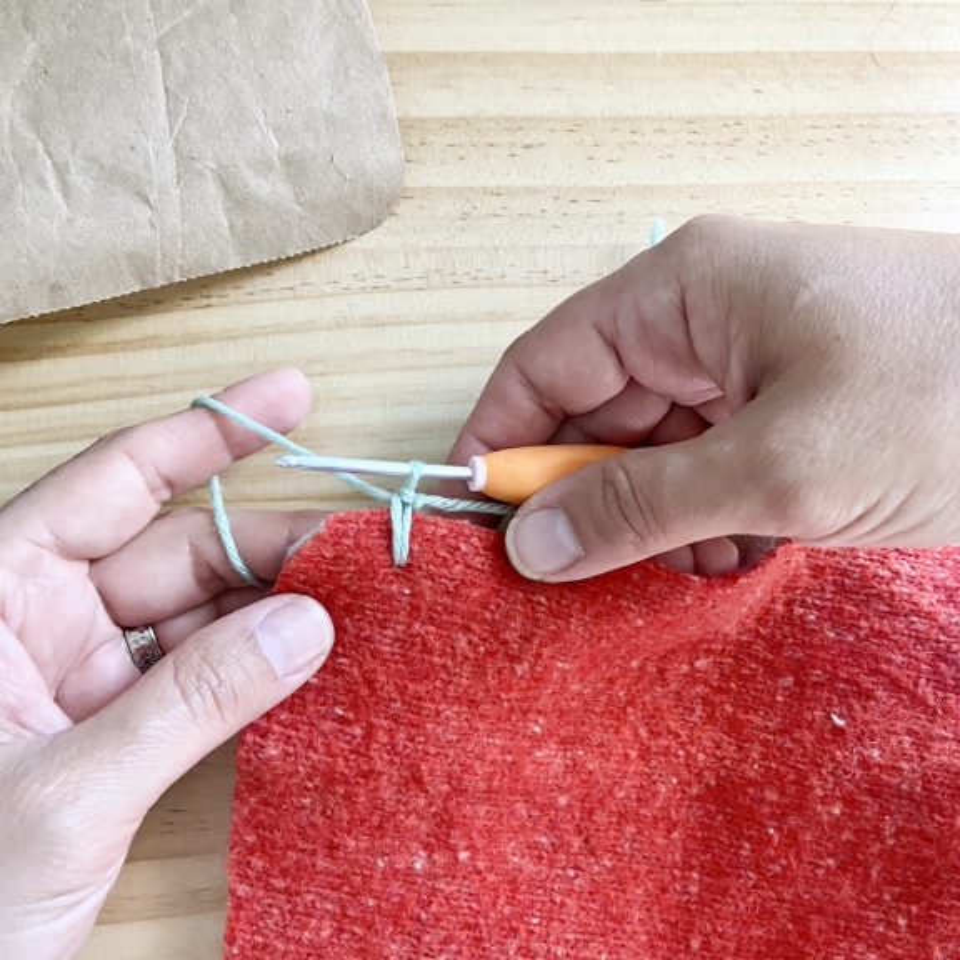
Q: Give me the range from the camera to the crochet hook at (480, 470). Reply in plain English.
A: The distance between the camera and the crochet hook at (480, 470) comes out to 34.6cm.
Q: Give me the range from the camera to the spot at pixel (754, 175). Reply in plain English.
A: The distance between the camera and the spot at pixel (754, 175) comes out to 41.1cm.
Q: Give me the range from the camera to the spot at pixel (397, 42). Reply in plain English.
A: The distance between the camera and the spot at pixel (397, 42) comes out to 41.0cm.
Q: Give me the range from the camera to the spot at pixel (580, 545). Reply in plain English.
A: The distance between the camera and the spot at pixel (580, 545) comes out to 33.5cm.
Q: Give me the range from the camera to the spot at pixel (15, 7). Reply in plain English.
A: The distance between the camera and the spot at pixel (15, 7) comes out to 38.6cm.
Q: How far apart are the spot at pixel (580, 545) and the crochet hook at (480, 470) in real space, point to point? Reply in plain English.
A: A string stretched from the spot at pixel (580, 545) to the crochet hook at (480, 470) would measure 2.9cm.
Q: How much is the distance from the spot at pixel (754, 175) to the spot at pixel (15, 7)? Reply in plain English.
A: Taking depth into account, the spot at pixel (754, 175) and the spot at pixel (15, 7) are 18.9cm apart.
